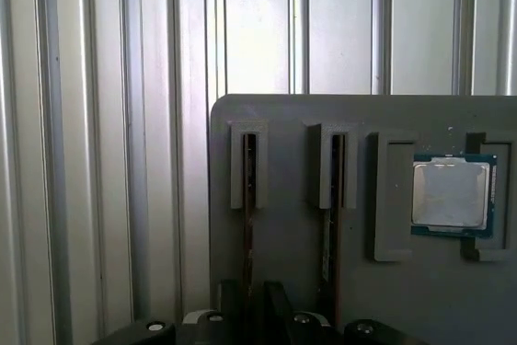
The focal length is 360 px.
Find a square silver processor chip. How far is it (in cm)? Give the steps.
Pixel: (450, 185)
Edge pixels: (413, 192), (488, 195)
Apparent span = √((488 - 413)² + (195 - 192)²) = 75 px
Actual span ≈ 3.1 cm
Distance from the camera = focal length · actual span / apparent span = 360 · 3.1 / 75 = 14.9 cm
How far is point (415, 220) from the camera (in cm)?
16.4
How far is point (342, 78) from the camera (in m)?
0.171
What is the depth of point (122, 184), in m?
0.176
